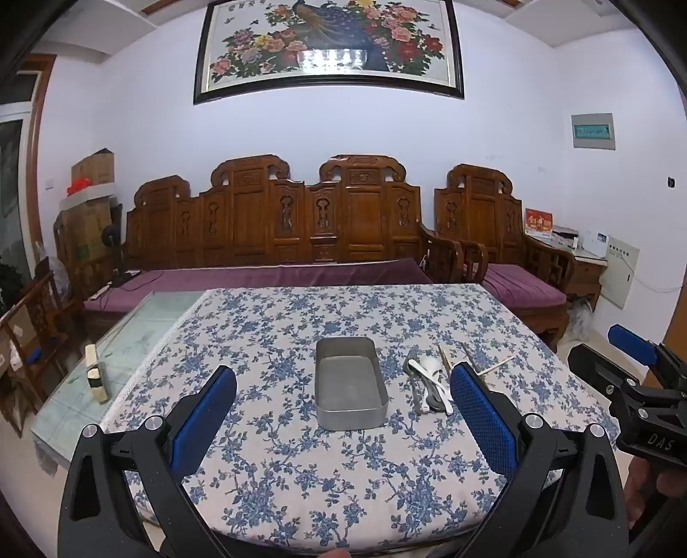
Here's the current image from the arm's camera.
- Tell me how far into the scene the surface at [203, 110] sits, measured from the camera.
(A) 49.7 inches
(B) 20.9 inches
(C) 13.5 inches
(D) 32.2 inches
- A
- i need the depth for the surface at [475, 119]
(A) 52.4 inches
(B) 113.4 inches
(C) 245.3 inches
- A
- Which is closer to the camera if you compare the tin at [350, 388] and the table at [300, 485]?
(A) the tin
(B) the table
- B
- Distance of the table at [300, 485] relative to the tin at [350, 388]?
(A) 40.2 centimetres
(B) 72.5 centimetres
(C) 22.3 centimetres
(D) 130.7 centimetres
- C
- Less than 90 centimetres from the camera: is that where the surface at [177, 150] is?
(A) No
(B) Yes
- A
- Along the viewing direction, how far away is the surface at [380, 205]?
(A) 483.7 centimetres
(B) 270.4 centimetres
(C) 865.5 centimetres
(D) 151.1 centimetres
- D
